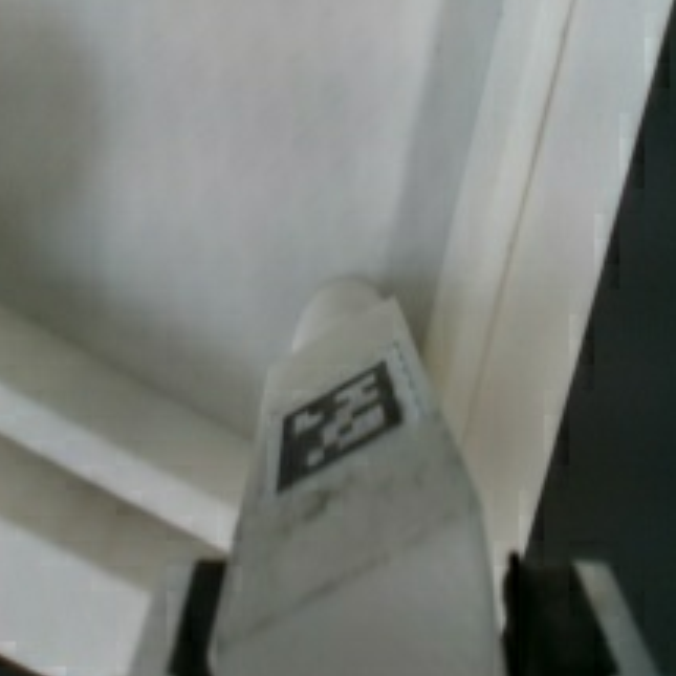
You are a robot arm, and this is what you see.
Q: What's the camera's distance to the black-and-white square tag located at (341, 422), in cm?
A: It's about 8.5 centimetres away.
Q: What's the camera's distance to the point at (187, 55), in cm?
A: It's about 13.1 centimetres away.
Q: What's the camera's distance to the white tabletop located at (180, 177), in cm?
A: It's about 13.5 centimetres away.
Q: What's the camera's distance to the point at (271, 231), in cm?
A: It's about 13.8 centimetres away.
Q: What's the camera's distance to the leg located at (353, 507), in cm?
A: It's about 6.6 centimetres away.
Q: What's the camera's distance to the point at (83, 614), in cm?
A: It's about 12.0 centimetres away.
